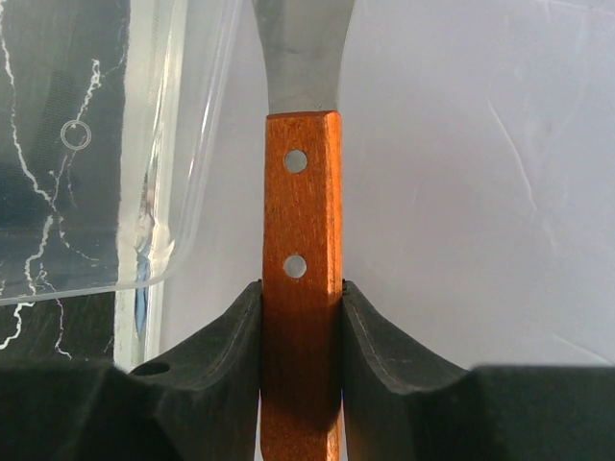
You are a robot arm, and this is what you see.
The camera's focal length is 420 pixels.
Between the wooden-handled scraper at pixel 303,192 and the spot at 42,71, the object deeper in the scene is the spot at 42,71.
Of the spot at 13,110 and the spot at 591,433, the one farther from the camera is the spot at 13,110.
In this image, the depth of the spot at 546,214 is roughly 13cm.
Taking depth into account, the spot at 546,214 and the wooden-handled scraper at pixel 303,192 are 8cm apart.
